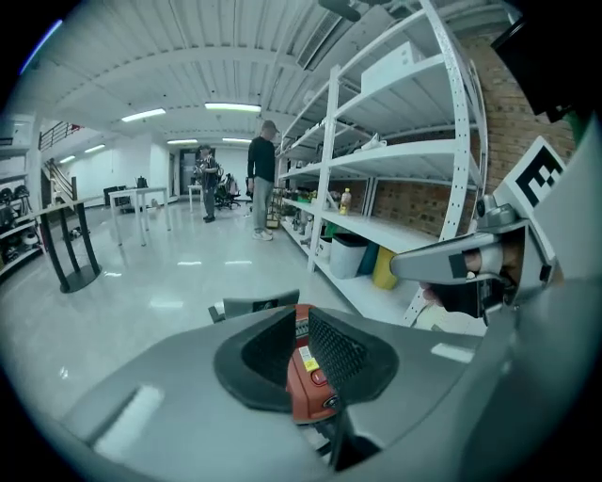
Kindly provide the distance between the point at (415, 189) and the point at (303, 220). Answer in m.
1.646
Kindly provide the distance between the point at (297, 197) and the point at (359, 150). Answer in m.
1.346
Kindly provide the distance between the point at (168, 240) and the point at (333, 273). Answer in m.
2.308
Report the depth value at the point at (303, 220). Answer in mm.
2328
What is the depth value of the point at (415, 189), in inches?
37.3
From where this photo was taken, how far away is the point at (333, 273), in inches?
39.6
